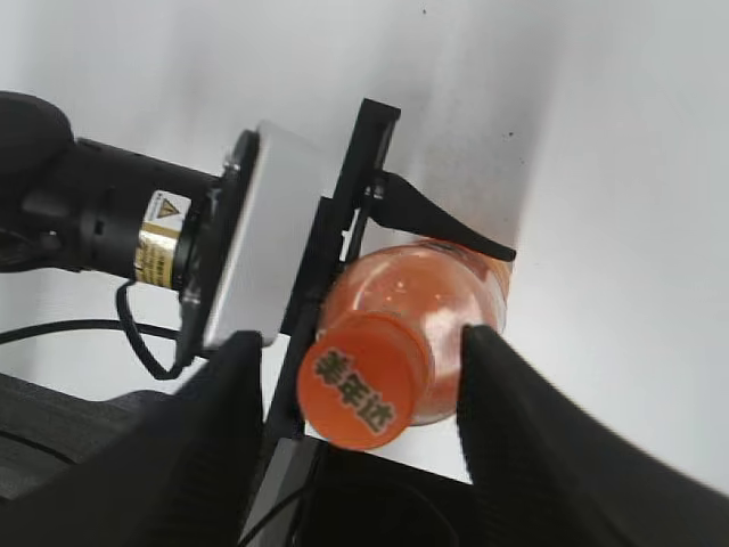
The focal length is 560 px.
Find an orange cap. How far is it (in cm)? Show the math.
Location: (362, 376)
Endpoints: (316, 429), (412, 333)
Apparent size = sqrt((412 - 316)^2 + (429 - 333)^2) = 136 px
True size ≈ 3.2 cm
Depth = focal length * true size / apparent size = 560 * 3.2 / 136 = 13.2 cm
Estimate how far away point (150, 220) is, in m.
0.23
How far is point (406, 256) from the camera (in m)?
0.18
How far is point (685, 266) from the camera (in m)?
0.33
